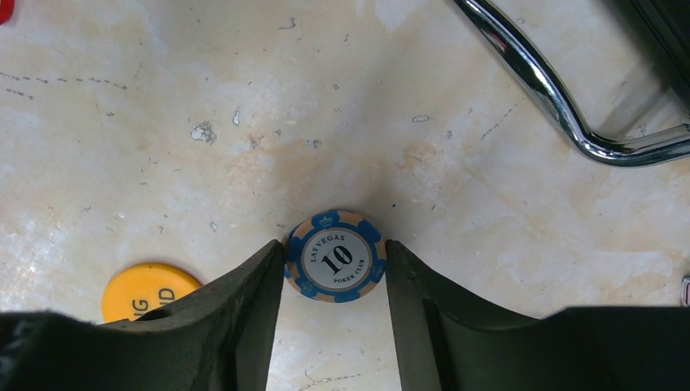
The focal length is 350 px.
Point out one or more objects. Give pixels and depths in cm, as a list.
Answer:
- blue-and-tan poker chip (334, 257): 14.2 cm
- silver handle (562, 110): 12.8 cm
- yellow round token (148, 290): 15.4 cm

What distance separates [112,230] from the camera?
0.489ft

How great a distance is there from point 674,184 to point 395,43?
0.13m

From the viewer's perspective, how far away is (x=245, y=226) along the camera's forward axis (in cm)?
14.9

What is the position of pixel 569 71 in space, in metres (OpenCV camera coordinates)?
(0.085, -0.048, 0.132)

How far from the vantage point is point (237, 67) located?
0.13 m

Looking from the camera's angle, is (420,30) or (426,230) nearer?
(420,30)

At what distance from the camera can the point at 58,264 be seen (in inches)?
6.04

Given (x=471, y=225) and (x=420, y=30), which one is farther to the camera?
(x=471, y=225)

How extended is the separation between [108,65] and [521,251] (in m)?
0.18

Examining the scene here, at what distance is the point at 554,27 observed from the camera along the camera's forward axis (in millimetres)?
128

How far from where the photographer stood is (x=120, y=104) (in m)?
0.13

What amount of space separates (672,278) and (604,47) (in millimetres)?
111

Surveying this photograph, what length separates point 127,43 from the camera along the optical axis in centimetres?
12.7

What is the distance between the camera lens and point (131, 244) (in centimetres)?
15.1

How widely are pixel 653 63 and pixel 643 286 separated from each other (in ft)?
0.32

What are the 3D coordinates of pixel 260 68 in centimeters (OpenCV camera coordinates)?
(-3.2, -4.8, 13.1)
